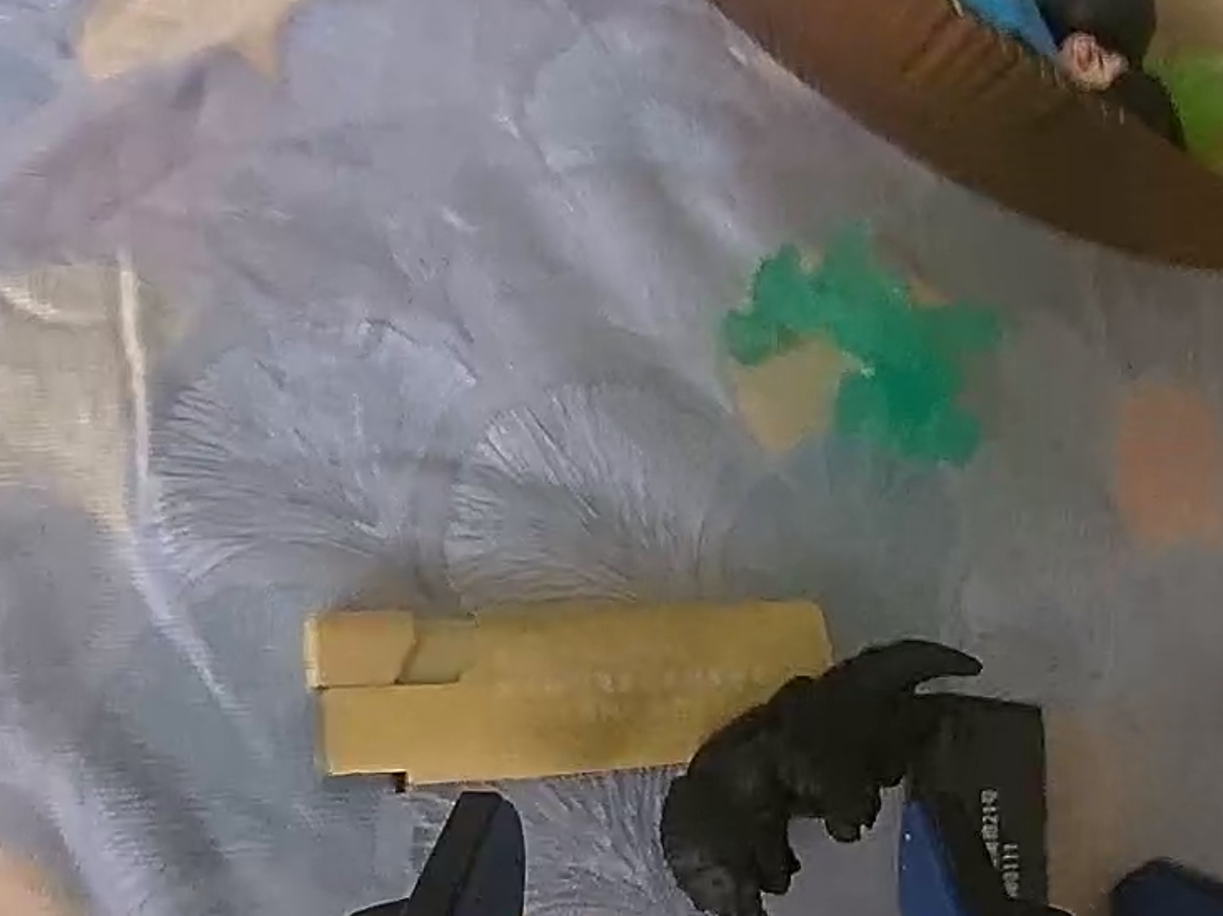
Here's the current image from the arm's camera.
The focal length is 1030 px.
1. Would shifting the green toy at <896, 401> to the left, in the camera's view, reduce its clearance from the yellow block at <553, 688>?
yes
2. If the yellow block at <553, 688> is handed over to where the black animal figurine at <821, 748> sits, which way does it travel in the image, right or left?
right
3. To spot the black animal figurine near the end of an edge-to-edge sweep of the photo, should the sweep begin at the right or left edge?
left
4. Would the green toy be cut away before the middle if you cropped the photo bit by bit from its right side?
yes
